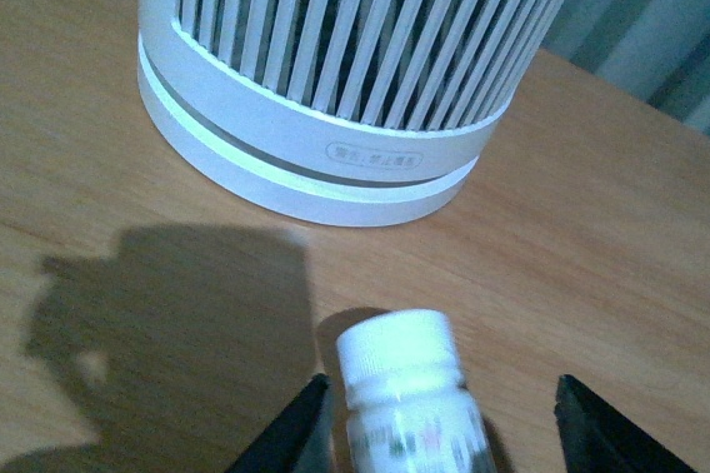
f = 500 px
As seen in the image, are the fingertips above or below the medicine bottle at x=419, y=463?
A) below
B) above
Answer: B
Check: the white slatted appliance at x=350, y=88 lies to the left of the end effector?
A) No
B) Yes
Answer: B
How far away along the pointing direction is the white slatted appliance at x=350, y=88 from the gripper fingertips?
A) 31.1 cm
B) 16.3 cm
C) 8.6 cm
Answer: C
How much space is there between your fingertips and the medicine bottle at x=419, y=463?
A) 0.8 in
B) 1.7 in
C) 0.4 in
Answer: A
